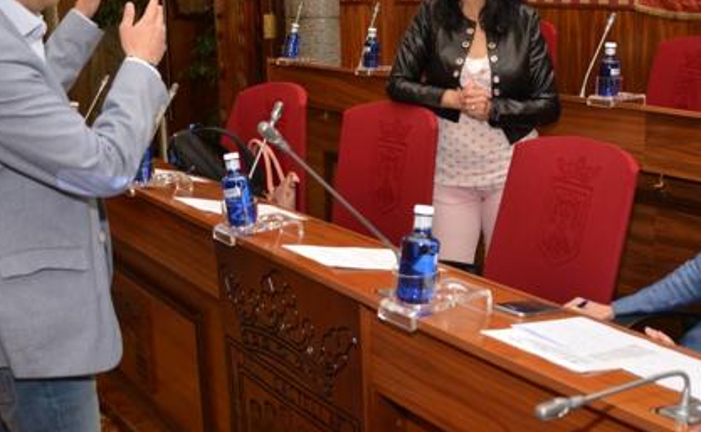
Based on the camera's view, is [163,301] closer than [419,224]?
No

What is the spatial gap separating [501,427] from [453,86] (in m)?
1.61

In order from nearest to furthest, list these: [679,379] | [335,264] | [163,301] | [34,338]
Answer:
[679,379] → [34,338] → [335,264] → [163,301]

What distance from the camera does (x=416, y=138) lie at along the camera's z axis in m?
2.63

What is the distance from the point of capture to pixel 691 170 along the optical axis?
2.84m

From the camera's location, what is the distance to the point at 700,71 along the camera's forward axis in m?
3.99

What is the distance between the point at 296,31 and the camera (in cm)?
510

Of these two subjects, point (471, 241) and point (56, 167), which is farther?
point (471, 241)

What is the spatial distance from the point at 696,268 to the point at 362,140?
3.59 ft

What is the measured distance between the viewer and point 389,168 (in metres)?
2.70

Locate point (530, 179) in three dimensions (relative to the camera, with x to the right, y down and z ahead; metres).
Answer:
(0.42, -0.09, 2.24)

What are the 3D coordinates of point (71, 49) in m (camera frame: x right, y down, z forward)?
(-0.60, -0.36, 2.14)

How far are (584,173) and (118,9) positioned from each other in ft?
21.7

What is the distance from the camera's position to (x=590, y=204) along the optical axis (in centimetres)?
209

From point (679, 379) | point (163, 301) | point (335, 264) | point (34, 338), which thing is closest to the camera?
point (679, 379)

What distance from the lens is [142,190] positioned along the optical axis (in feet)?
8.87

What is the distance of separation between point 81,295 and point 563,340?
0.80m

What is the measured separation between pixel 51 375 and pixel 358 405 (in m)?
0.52

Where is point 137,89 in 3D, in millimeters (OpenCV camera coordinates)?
(-360, -214, 1667)

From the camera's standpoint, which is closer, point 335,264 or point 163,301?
point 335,264

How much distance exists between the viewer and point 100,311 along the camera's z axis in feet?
5.55

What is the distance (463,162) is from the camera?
2835mm

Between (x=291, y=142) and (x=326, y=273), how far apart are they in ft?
3.88
